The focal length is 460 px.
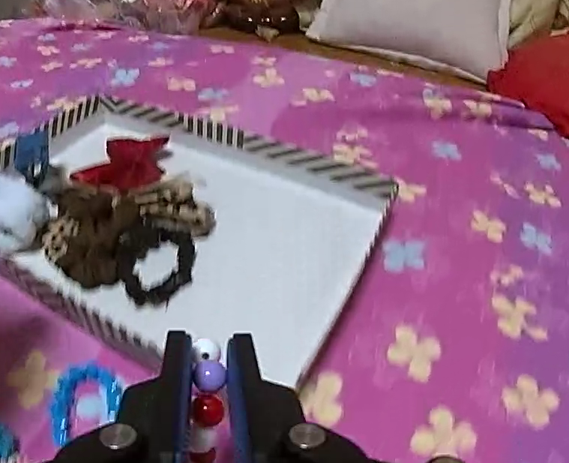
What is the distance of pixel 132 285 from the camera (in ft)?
0.97

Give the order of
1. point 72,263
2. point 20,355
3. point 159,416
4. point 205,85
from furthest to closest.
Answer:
point 205,85
point 72,263
point 20,355
point 159,416

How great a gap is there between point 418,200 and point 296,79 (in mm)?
284

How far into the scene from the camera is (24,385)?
235 mm

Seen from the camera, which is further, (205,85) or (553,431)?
(205,85)

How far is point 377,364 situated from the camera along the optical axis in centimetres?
27.9

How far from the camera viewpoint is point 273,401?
8.8 cm

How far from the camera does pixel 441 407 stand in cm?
25.7

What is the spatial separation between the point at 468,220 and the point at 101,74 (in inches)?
20.82

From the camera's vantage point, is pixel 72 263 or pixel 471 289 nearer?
pixel 72 263

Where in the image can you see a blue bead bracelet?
(82, 400)

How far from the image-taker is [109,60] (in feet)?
2.16

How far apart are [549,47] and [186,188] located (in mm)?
757

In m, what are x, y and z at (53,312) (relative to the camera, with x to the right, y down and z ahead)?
(-0.156, 0.056, 0.281)

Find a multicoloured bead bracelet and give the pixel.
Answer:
(205, 409)

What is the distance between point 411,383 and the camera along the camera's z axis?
0.883ft

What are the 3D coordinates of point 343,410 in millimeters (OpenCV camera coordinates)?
(37, 103, 252)

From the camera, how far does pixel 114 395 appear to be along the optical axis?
237mm

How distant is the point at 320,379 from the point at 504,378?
0.422 ft
